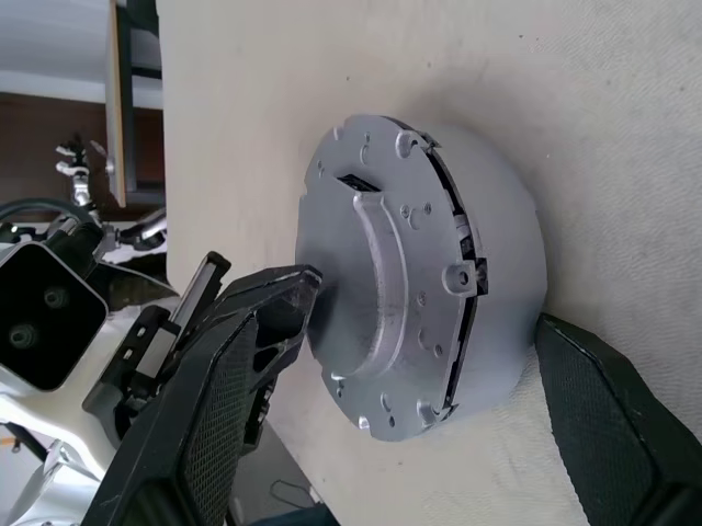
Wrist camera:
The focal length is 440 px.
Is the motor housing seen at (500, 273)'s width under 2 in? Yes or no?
no
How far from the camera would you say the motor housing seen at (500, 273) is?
approximately 90 mm
